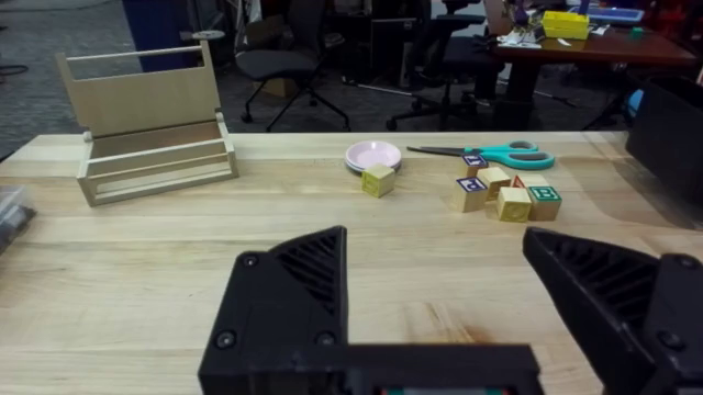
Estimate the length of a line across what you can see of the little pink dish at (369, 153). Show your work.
True size ≈ 7.8 cm
Edge pixels: (346, 156), (400, 152)
Size in the image = √((400 - 346)² + (156 - 152)²) = 54 px
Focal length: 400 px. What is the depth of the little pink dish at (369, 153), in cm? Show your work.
Depth = focal length · true size / size in the image = 400 · 7.8 / 54 = 57.8 cm
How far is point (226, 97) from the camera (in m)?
3.241
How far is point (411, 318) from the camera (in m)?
0.360
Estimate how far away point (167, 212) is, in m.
0.491
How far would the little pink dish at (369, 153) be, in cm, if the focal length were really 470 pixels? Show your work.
Depth = focal length · true size / size in the image = 470 · 7.8 / 54 = 67.9 cm
